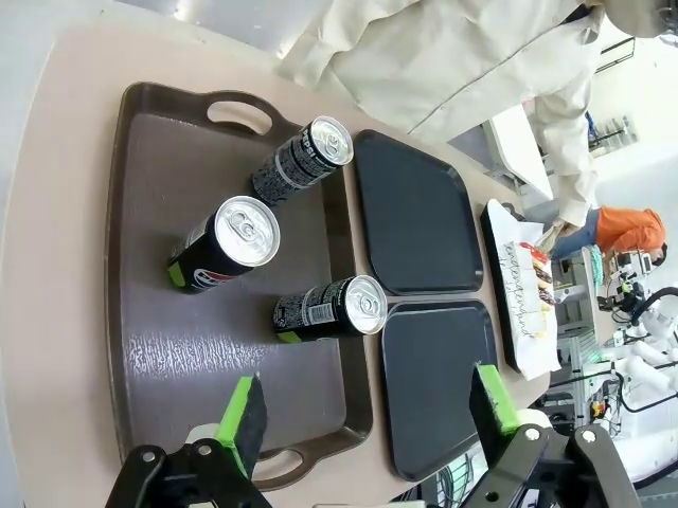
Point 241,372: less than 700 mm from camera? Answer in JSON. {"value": true}
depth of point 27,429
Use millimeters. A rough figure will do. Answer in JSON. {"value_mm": 210}
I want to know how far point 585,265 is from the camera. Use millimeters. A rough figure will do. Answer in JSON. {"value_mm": 1763}
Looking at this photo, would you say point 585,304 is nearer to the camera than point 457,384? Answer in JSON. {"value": false}
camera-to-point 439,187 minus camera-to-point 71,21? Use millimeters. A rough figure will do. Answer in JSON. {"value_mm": 425}
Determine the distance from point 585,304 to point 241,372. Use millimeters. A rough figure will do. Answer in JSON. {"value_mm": 2213}
